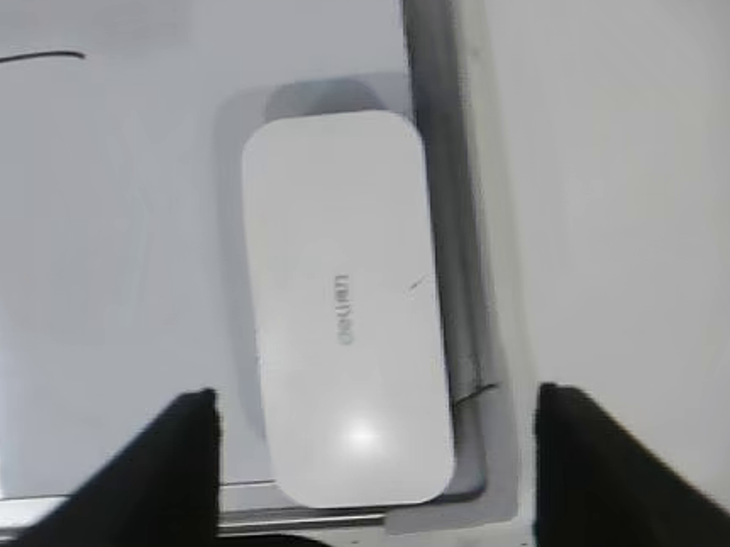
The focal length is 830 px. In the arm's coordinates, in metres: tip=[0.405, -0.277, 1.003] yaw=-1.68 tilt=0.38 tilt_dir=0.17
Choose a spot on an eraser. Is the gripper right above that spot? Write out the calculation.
Eraser: pixel (342, 307)
Spot straight below the gripper: (411, 317)
Gap right in the image ≈ -0.022 m
Gap up in the image ≈ 0.003 m
Image right, in the arm's axes = (cos(yaw), sin(yaw)) = (cos(-1.68), sin(-1.68)) = (-0.109, -0.994)
Image up, in the arm's axes = (-sin(yaw), cos(yaw)) = (0.994, -0.109)
Move = gap right × image right + gap up × image up = -0.022 × (-0.109, -0.994) + 0.003 × (0.994, -0.109) = (0.005, 0.022) m
Goal = tip + move = (0.405, -0.277) + (0.005, 0.022) = (0.410, -0.255) m
Distance to move = √(0.005² + 0.022²) = 0.023 m
Lined up (within 0.02 m)? 0.023 ≥ 0.02, so no
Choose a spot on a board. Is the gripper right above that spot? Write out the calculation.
Board: pixel (681, 197)
Spot straight below the gripper: (411, 317)
Gap right in the image ≈ 0.095 m
Gap up in the image ≈ 0.040 m
Image right, in the arm's axes = (cos(yaw), sin(yaw)) = (cos(-1.68), sin(-1.68)) = (-0.109, -0.994)
Image up, in the arm's axes = (-sin(yaw), cos(yaw)) = (0.994, -0.109)
Move = gap right × image right + gap up × image up = 0.095 × (-0.109, -0.994) + 0.040 × (0.994, -0.109) = (0.029, -0.099) m
Goal = tip + move = (0.405, -0.277) + (0.029, -0.099) = (0.434, -0.376) m
Distance to move = √(0.029² + (-0.099)²) = 0.103 m
Lined up (within 0.02 m)? 0.103 ≥ 0.02, so no
